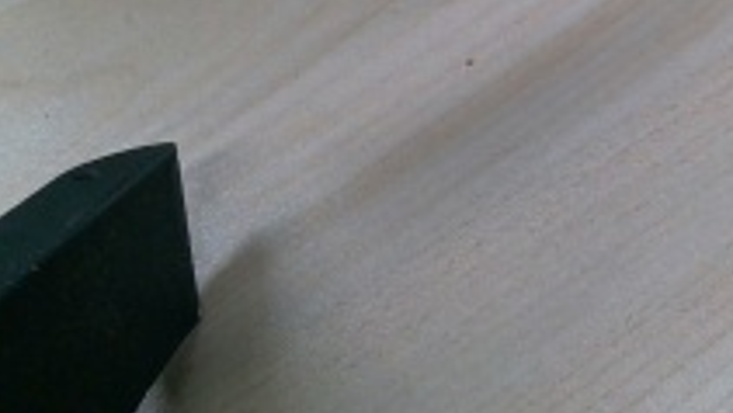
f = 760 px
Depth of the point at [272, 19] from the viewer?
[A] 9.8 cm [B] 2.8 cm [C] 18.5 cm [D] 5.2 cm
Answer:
[C]
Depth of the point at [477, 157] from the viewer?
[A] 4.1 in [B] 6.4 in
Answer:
[B]
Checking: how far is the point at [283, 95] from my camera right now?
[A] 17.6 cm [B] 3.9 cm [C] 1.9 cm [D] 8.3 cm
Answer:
[A]
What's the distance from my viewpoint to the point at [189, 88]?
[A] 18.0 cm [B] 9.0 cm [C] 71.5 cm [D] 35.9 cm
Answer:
[A]
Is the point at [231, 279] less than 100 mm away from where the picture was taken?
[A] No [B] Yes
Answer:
[A]
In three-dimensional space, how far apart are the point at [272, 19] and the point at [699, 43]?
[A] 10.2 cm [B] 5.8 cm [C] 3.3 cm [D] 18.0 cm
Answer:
[A]
